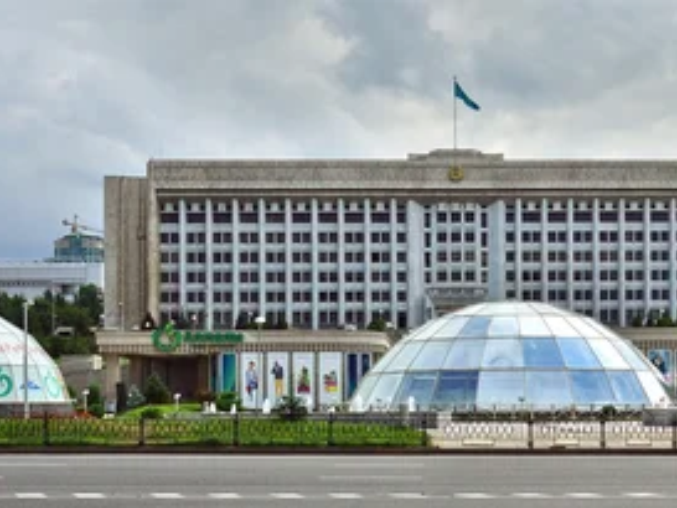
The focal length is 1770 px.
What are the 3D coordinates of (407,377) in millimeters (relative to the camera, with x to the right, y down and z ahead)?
(2201, 3931, 56226)

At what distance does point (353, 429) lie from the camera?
39781 millimetres

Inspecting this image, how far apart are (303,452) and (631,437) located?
895 cm

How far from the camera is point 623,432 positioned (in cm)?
4342

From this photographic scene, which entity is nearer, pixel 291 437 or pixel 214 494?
pixel 214 494

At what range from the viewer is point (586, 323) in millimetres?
59799

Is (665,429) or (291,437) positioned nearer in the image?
(291,437)

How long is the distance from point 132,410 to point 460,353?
75.3 feet

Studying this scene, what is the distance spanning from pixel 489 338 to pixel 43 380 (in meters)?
16.6

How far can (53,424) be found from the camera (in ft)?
130

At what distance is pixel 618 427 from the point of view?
46.8 m

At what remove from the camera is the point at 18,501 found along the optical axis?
23270 millimetres

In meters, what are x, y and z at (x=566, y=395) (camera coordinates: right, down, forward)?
(6.97, 4.32, 53.94)

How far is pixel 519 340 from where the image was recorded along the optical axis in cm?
5656

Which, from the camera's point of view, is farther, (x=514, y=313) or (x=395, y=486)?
(x=514, y=313)

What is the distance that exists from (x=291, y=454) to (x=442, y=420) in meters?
12.5

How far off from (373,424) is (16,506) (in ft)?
72.5

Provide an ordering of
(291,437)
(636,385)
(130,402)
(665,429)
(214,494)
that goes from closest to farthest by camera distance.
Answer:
1. (214,494)
2. (291,437)
3. (665,429)
4. (636,385)
5. (130,402)

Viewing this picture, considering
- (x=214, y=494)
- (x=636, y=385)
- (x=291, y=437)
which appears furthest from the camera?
(x=636, y=385)

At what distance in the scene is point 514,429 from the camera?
45.3 m

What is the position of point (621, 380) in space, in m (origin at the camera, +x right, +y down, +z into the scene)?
(8.88, 3.98, 55.38)

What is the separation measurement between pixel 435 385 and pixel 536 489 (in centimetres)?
2950

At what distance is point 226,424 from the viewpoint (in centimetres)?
4044
